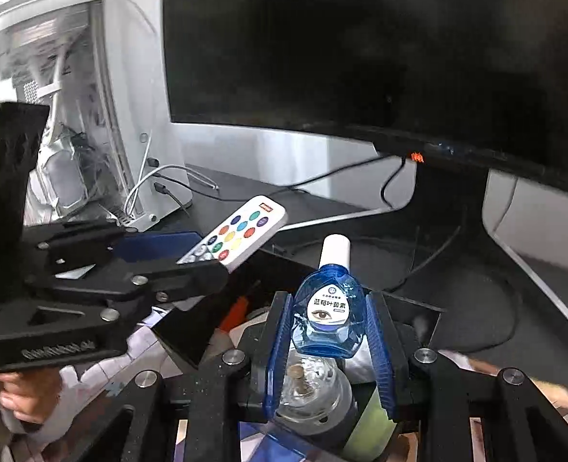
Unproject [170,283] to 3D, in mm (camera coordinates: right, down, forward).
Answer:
(-54, 25, 132)

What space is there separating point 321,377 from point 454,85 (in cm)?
18.2

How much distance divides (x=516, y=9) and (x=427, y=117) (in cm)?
9.1

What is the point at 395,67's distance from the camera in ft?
0.50

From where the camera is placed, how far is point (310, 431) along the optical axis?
13.7cm

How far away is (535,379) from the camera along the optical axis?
0.536ft

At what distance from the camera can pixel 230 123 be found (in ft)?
0.90

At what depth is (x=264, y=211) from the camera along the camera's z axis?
17.9 cm

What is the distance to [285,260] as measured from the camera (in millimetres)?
240

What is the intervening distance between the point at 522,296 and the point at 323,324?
280 millimetres

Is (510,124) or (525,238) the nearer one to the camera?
(510,124)

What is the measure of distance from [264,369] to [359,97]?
0.566 feet

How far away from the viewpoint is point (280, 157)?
720 millimetres

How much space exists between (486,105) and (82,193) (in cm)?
51.6

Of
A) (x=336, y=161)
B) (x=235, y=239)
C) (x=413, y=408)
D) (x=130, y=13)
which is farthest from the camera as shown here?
(x=336, y=161)

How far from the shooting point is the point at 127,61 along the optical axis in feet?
1.07

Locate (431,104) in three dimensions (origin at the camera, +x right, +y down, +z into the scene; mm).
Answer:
(86, -77, 150)

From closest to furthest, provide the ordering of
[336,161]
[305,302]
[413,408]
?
[413,408] → [305,302] → [336,161]

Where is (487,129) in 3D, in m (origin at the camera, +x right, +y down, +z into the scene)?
(0.115, -0.059, 0.134)

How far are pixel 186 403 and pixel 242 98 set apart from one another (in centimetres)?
24.4

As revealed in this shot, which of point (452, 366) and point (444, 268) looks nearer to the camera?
point (452, 366)

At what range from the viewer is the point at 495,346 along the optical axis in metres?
0.21

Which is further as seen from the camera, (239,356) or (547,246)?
(547,246)
